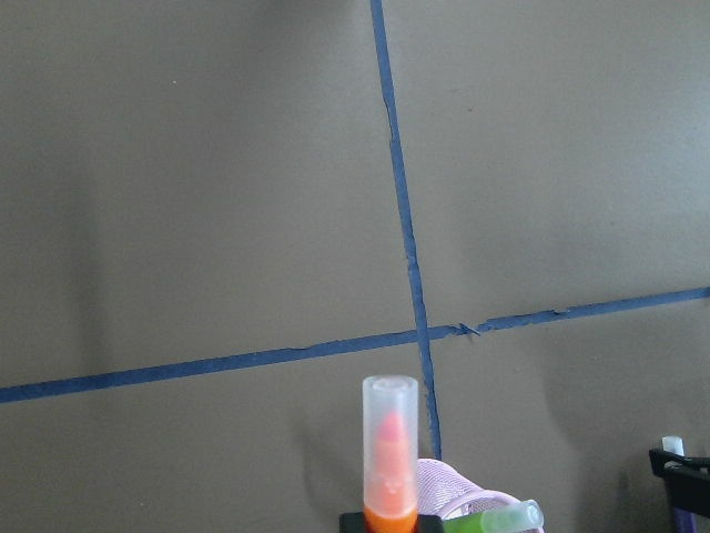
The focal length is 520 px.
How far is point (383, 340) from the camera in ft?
1.34

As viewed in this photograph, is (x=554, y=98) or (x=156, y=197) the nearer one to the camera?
(x=156, y=197)

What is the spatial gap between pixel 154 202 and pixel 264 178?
8.2 cm

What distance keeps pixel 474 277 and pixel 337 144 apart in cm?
15.8

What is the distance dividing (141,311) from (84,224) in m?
0.07

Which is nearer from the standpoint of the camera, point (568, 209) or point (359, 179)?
point (359, 179)

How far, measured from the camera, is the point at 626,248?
0.48 m

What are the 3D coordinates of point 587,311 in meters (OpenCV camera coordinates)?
(0.207, 0.038, 0.461)

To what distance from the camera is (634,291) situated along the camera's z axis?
1.561ft

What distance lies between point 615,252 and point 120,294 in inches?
16.59

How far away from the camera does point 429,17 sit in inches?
17.77

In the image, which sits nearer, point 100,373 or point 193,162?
point 100,373

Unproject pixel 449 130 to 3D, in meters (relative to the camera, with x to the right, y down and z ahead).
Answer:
(0.081, -0.120, 0.445)

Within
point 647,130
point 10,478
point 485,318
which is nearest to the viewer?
point 10,478

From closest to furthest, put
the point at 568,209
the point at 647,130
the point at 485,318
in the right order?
the point at 485,318 → the point at 568,209 → the point at 647,130

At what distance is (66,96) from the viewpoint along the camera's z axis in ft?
1.21

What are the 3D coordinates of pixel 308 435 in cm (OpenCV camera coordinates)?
(-3.5, 12.4, 38.6)

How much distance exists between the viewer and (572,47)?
48.8 centimetres

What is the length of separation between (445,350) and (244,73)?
0.27 meters

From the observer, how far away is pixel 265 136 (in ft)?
1.32

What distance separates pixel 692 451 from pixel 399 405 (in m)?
0.45

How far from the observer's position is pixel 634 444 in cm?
45.8

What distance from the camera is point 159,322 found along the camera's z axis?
36.8 cm
